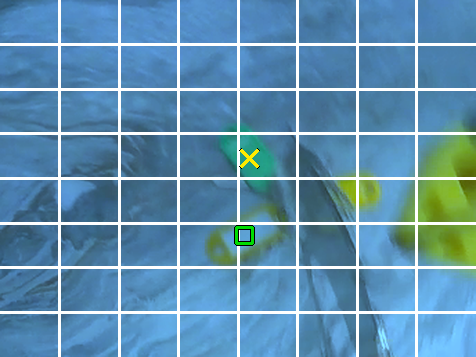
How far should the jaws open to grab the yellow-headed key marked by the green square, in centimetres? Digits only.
2.4
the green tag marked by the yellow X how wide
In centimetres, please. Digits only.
2.4
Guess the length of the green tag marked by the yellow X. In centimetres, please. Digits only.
4.6
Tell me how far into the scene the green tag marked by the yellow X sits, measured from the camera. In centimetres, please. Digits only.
32.4
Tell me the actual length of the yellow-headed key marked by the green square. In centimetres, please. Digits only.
4.8
